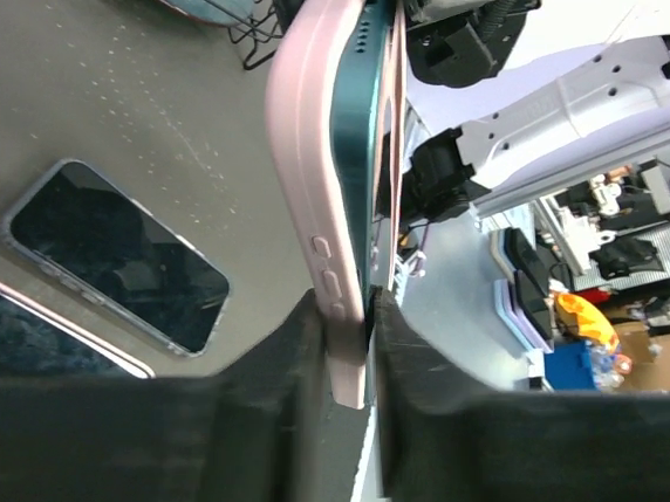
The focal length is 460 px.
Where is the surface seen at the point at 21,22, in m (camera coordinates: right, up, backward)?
(-0.214, 0.156, -0.311)

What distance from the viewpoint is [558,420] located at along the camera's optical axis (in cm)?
3.2

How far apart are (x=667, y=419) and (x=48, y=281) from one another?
1.017ft

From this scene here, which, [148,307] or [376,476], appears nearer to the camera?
[148,307]

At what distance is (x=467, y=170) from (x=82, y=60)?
36.3 cm

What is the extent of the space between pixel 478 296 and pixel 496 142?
382 millimetres

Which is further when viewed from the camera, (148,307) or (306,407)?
(148,307)

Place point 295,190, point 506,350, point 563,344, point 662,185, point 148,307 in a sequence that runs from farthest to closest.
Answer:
point 563,344
point 662,185
point 506,350
point 148,307
point 295,190

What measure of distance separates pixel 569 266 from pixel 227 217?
1.329 metres

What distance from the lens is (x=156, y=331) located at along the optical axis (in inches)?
12.27

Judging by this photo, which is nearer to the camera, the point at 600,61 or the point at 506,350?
the point at 600,61

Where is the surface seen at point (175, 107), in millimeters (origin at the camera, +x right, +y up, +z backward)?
(-138, 125, -395)

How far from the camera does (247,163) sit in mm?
445

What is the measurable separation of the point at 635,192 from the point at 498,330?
798 mm

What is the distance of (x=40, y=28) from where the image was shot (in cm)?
32.1

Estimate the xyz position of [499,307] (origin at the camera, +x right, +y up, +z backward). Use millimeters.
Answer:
(292, -100, -806)

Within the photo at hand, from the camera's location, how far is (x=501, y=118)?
0.458m

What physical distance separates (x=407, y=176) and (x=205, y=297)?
299 millimetres

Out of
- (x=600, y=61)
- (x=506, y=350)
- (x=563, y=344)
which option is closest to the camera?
(x=600, y=61)

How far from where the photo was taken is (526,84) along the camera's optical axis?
0.741 meters

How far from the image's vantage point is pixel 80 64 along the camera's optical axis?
1.101 ft

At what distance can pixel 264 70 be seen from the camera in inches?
20.19

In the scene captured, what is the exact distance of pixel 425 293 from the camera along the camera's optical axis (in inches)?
25.02
